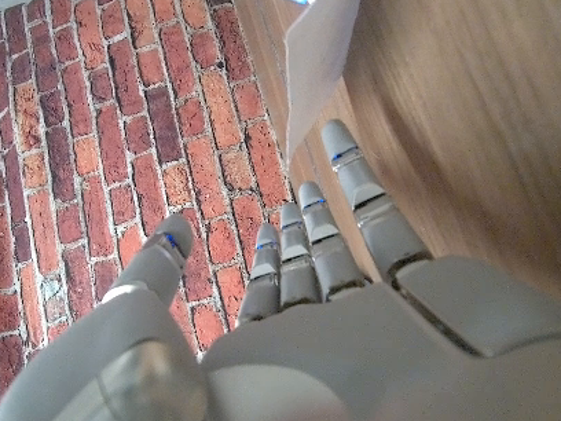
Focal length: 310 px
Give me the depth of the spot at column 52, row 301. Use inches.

~24.6in

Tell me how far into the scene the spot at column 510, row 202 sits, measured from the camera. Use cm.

~11.8cm

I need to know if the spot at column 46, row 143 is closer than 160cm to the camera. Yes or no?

yes

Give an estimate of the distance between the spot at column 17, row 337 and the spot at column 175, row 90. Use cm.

~63.8cm

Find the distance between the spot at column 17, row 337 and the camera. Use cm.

~62.0cm

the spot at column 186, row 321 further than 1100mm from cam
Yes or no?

no

